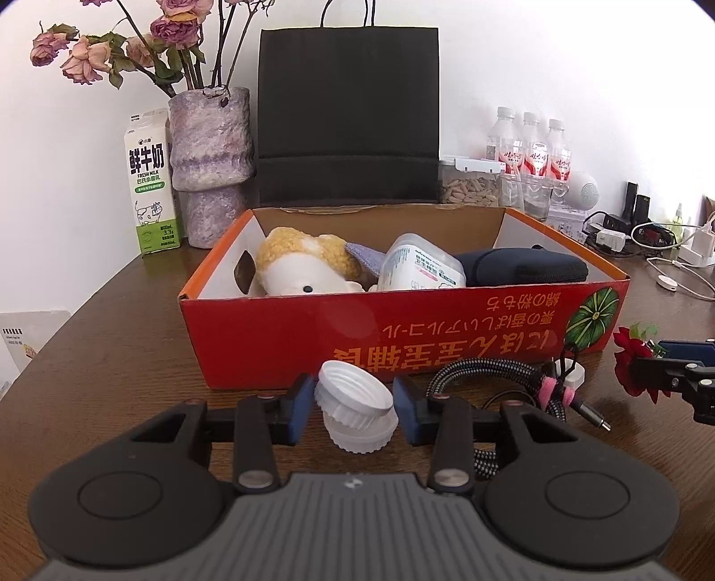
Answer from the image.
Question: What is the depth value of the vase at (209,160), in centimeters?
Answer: 39.9 centimeters

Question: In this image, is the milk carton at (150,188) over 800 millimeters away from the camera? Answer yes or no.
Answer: No

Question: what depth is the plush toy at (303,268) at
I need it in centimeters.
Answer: 25.1 centimeters

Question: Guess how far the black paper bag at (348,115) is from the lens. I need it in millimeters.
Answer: 406 millimeters

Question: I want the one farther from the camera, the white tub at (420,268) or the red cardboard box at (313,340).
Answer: The white tub

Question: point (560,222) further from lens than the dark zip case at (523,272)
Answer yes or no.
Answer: Yes

